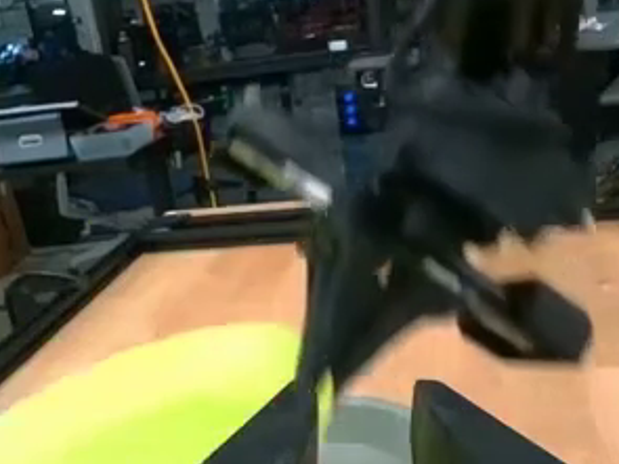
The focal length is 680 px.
The surface at (542, 177) appears at a camera distance of 253 millimeters.
From where the picture was taken, the surface at (269, 450) is about 77 millimeters away.
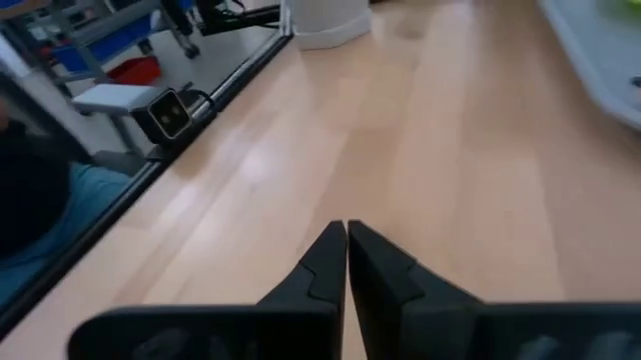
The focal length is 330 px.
The surface at (317, 198) appears at a camera distance of 234 millimeters.
From where the picture was taken, the surface at (212, 111) is about 398 millimeters away.
